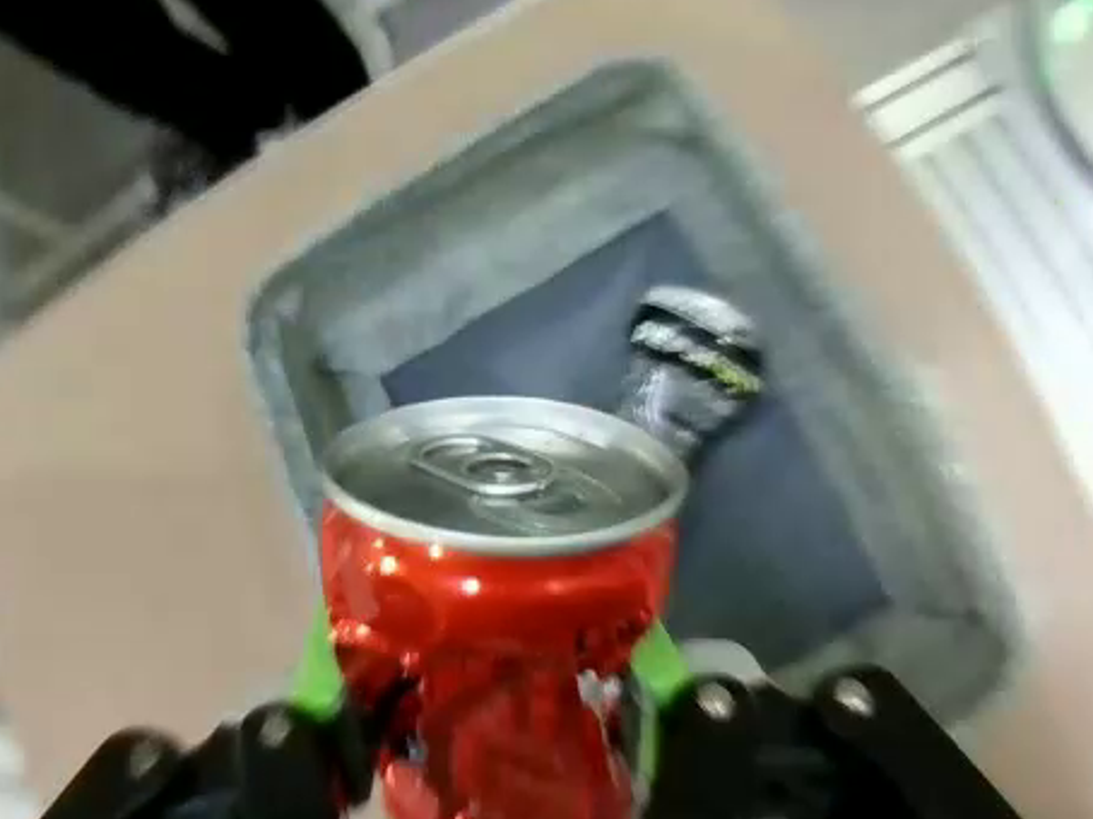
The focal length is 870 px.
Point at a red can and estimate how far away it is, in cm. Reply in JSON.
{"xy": [441, 610], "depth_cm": 11.3}
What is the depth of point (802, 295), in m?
0.329
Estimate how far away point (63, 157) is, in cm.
175.4
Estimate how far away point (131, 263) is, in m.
0.505
